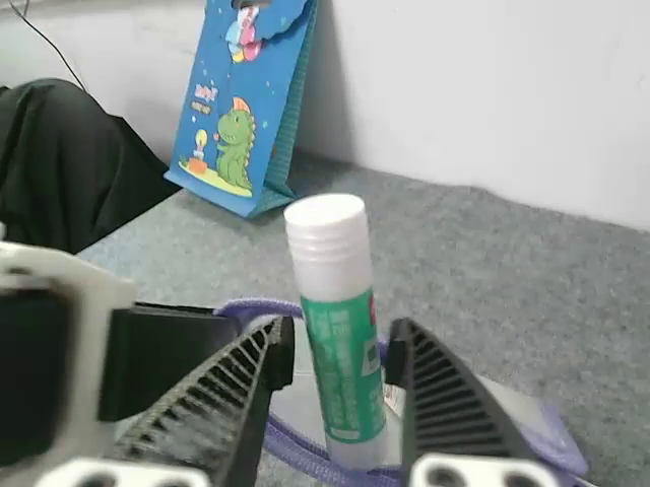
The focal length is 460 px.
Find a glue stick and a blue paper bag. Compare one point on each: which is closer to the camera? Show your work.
Glue stick: at (326, 223), depth ≈ 10.7 cm
Blue paper bag: at (236, 136), depth ≈ 54.9 cm
Depths: 10.7 < 54.9
Closer: glue stick
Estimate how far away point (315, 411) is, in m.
0.329
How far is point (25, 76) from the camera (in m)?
1.343
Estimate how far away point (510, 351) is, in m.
0.337
